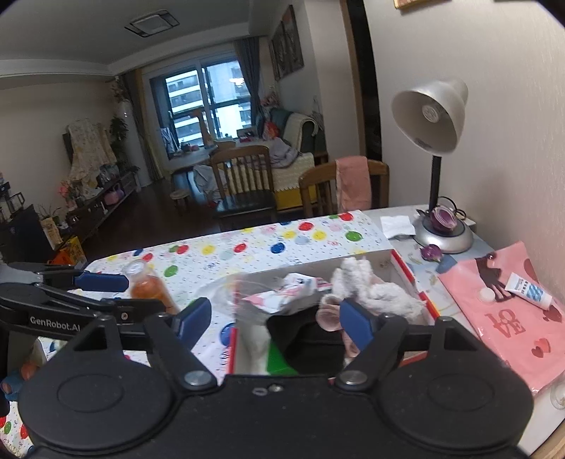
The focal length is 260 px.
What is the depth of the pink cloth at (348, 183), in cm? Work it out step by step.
Actual span ≈ 15.9 cm
Endpoints: (336, 184), (370, 182)
Span in pixels = √((370 - 336)² + (184 - 182)²) = 34 px
Distance from the camera = focal length × actual span / span in pixels = 260 × 15.9 / 34 = 121.6 cm
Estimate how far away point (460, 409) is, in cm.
3.7
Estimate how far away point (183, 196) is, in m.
3.160
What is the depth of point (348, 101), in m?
1.911
